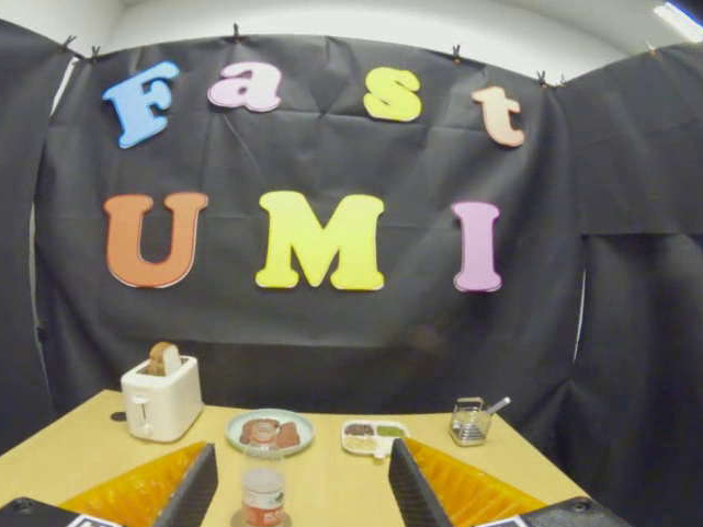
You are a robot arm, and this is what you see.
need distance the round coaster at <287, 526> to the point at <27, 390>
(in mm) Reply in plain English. Measured in 3D, the distance from the round coaster at <287, 526> to the point at <27, 390> is 935 mm.
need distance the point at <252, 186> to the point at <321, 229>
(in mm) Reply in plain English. Measured in 3D, the distance from the point at <252, 186> to the point at <321, 229> is 240 mm.
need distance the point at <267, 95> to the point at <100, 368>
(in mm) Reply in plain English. Measured in 3D, the distance from the point at <267, 95> to the point at <100, 368> is 1104 mm.
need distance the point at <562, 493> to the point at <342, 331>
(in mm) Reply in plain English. Measured in 3D, the distance from the point at <562, 493> to the point at <342, 331> is 724 mm.
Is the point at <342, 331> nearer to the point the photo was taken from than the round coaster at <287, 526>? no
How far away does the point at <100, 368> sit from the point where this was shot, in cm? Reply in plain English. The camera is separated from the point at <100, 368> by 85.8 cm.
